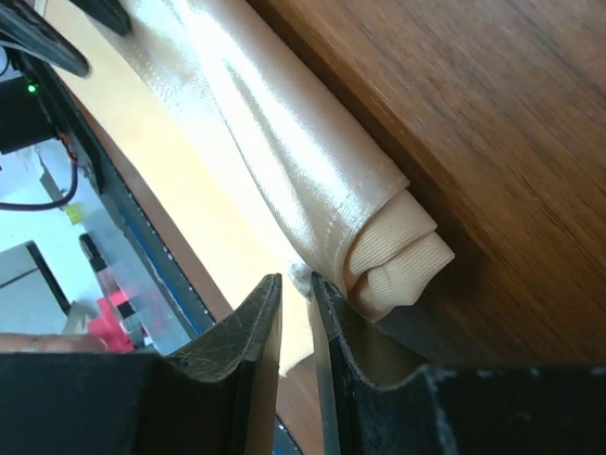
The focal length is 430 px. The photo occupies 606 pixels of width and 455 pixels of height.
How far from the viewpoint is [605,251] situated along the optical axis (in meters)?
0.070

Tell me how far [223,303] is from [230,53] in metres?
0.211

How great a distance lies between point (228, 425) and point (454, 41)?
2.78 inches

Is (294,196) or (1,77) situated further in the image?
(1,77)

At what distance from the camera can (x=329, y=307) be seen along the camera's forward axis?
4.29 inches

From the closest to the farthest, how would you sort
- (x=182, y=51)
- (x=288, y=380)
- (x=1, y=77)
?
(x=182, y=51)
(x=288, y=380)
(x=1, y=77)

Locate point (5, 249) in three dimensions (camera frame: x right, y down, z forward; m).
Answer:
(-1.641, 0.120, 2.324)

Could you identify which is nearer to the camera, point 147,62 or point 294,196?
point 294,196

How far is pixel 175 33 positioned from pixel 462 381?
0.455ft

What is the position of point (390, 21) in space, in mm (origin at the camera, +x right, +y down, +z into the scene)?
(17, -40, 83)

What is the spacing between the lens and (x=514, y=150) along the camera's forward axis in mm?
75

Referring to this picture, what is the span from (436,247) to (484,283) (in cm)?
1.4

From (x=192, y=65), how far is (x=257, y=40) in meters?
0.046

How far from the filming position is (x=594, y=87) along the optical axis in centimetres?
6.1

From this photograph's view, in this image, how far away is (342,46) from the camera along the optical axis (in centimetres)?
9.6

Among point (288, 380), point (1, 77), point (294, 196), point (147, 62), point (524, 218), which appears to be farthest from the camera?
point (1, 77)

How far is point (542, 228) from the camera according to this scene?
0.077m

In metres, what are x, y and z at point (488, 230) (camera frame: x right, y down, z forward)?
(0.038, 0.001, 0.087)

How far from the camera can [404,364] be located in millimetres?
74

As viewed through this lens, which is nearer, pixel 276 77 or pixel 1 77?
pixel 276 77

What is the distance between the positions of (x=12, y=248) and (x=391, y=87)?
2.821m

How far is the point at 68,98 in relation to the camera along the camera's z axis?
0.391 metres

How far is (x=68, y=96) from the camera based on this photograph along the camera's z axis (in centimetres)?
38.9
